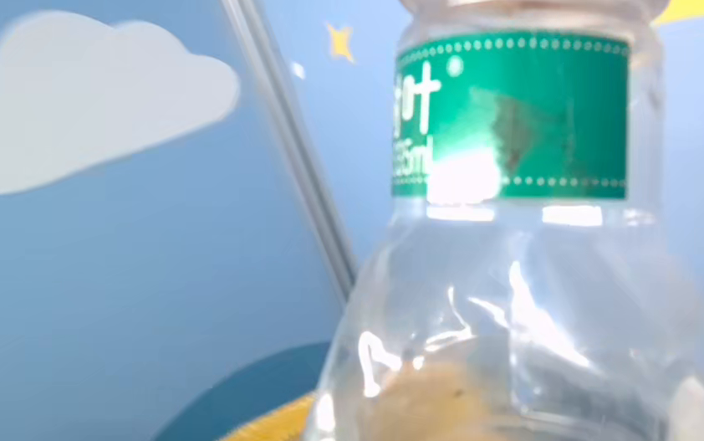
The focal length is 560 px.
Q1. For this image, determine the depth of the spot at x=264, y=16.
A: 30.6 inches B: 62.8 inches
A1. A: 30.6 inches

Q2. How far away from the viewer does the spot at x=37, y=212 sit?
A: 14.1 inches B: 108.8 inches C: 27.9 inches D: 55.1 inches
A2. C: 27.9 inches

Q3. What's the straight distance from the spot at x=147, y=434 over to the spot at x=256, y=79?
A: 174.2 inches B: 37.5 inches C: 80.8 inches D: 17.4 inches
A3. D: 17.4 inches

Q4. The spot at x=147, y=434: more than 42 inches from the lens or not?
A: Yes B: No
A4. B: No

